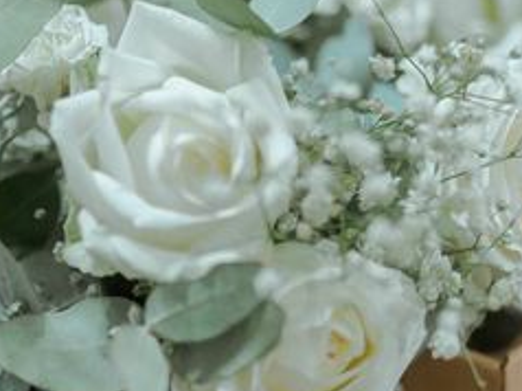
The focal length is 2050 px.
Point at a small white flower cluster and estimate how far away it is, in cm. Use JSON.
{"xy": [455, 179], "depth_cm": 59.9}
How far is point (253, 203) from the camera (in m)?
0.56
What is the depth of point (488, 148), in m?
0.60
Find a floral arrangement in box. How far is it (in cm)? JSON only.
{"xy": [244, 130], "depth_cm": 56.6}
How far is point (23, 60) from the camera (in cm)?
61.8
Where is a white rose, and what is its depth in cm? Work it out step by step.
Location: (176, 150)
Endpoints: (141, 277), (207, 27)
Size in the image = √((207 − 141)² + (277 − 27)²) = 259 px
Real size ≈ 7.1 cm
Distance from the camera = focal length × real size / size in the image = 2050 × 7.1 / 259 = 56.2 cm
